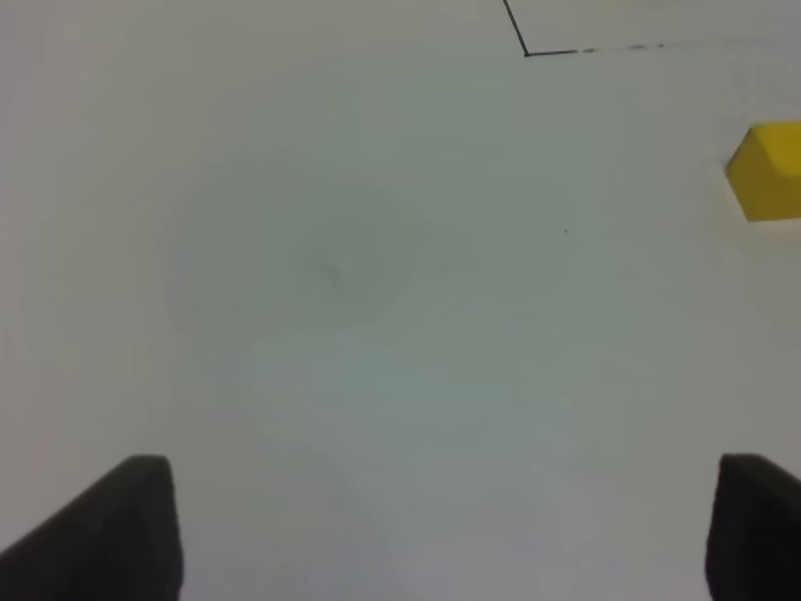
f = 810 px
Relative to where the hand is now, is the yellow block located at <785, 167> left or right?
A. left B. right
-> B
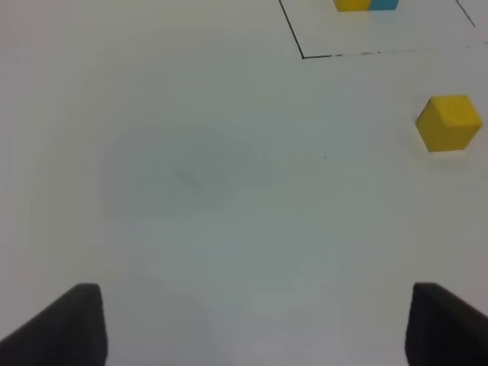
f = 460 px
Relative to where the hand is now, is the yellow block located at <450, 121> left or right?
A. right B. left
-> A
